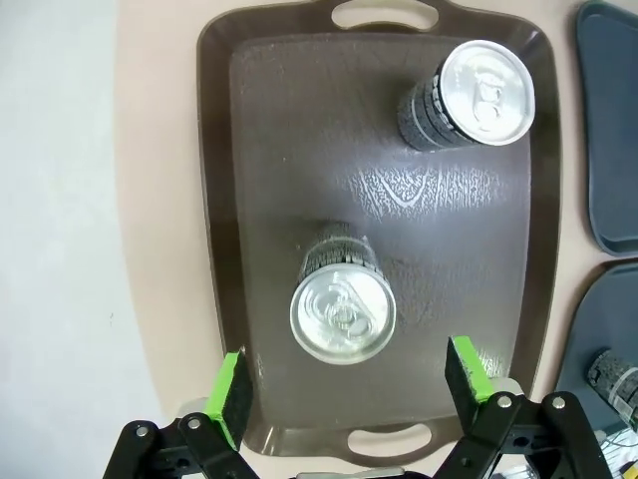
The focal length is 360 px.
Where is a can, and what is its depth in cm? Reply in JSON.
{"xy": [342, 304], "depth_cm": 17.3}
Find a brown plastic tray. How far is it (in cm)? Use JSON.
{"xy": [304, 152], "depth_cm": 26.5}
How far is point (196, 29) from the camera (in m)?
0.236
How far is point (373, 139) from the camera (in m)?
0.263
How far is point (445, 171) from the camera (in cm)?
27.0
